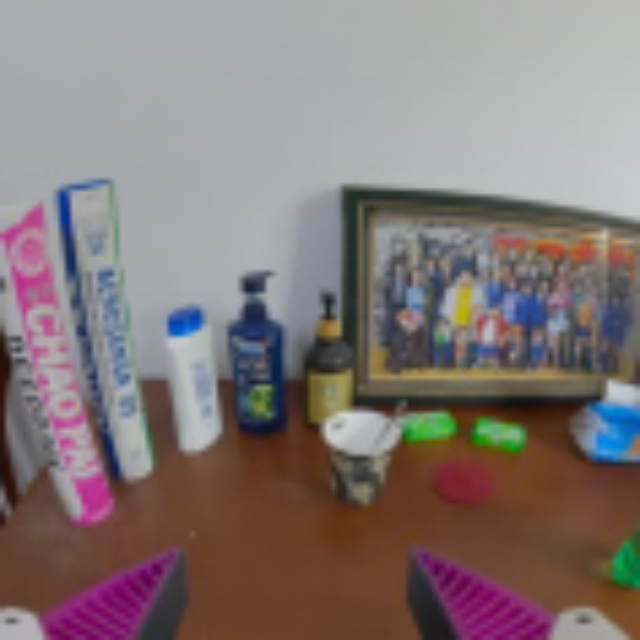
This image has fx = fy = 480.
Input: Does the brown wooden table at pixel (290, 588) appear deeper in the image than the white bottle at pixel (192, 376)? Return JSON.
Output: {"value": false}
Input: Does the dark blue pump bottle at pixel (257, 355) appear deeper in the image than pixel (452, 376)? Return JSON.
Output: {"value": false}
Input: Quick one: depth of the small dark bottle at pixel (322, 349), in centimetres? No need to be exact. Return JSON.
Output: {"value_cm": 68}
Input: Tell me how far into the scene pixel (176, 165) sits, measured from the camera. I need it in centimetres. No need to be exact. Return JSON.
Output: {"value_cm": 73}
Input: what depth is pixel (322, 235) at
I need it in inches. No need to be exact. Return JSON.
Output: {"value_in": 30}
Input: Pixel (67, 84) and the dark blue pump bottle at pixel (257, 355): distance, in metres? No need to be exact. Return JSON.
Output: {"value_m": 0.58}
